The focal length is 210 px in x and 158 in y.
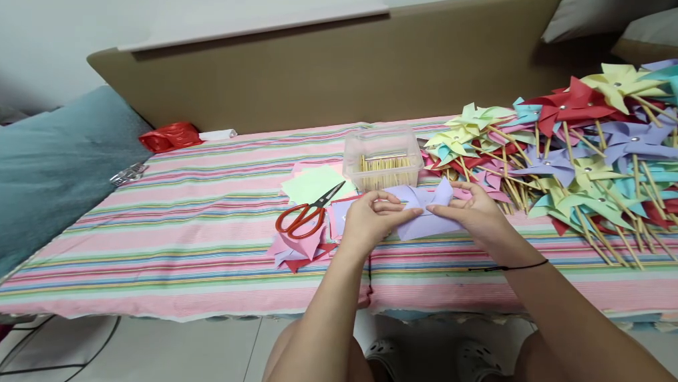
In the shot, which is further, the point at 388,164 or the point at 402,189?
the point at 388,164

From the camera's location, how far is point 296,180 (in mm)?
573

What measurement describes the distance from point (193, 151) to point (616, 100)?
3.661ft

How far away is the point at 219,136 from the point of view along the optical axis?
864 millimetres

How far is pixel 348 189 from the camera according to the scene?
517mm

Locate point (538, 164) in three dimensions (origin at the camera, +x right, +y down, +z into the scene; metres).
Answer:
(0.369, -0.064, 0.349)

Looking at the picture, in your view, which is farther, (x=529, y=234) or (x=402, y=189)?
(x=529, y=234)

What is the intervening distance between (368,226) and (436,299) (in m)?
0.223

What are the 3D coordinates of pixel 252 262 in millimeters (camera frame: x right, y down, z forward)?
(-160, 177, 439)

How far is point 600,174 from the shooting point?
0.998ft

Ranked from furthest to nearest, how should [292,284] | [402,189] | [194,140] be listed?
[194,140]
[292,284]
[402,189]

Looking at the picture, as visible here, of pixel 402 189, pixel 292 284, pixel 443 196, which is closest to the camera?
pixel 443 196

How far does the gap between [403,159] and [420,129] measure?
5.86 inches

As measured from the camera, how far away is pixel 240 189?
0.595 meters

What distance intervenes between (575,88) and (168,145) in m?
1.183

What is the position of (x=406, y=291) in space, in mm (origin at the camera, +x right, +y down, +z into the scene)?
(111, 213, 346)

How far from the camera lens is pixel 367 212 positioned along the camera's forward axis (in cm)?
26.4

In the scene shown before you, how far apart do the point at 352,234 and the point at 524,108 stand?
44.0cm

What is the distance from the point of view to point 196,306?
437mm

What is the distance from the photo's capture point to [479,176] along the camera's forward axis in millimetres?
403

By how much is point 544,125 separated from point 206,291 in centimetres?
71.5

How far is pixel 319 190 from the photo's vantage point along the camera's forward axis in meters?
0.528
